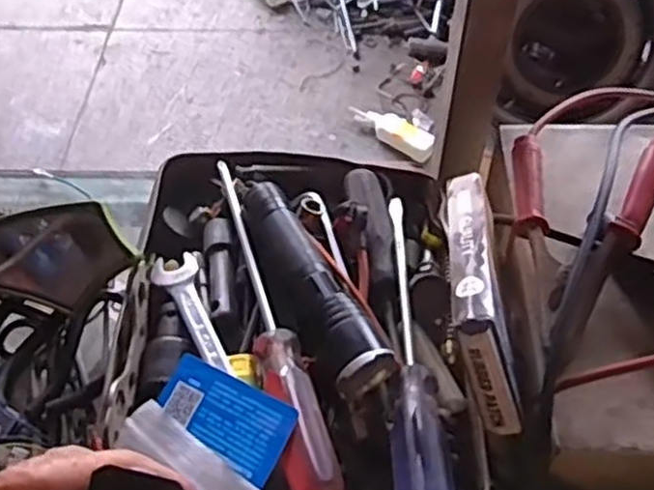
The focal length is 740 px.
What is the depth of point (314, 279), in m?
0.402
